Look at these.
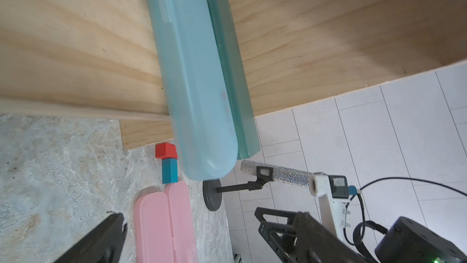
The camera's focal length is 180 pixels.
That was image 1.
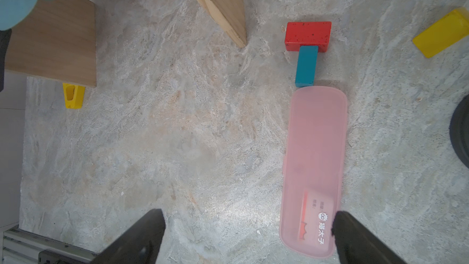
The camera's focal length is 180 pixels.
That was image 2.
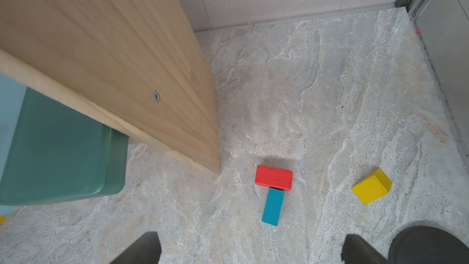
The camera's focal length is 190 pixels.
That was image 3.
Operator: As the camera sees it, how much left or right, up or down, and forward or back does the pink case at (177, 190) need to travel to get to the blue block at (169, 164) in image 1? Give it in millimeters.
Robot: Left: 12 mm, up: 63 mm and back: 23 mm
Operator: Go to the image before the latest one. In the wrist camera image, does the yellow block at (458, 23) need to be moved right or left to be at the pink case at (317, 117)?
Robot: Left
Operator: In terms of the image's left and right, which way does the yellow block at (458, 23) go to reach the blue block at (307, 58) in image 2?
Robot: Left
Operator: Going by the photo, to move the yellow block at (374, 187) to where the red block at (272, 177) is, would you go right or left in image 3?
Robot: Left
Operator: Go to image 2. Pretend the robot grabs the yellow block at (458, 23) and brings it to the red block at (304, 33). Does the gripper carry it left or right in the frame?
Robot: Left
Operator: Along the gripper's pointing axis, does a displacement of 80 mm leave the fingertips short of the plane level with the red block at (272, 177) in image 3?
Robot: Yes
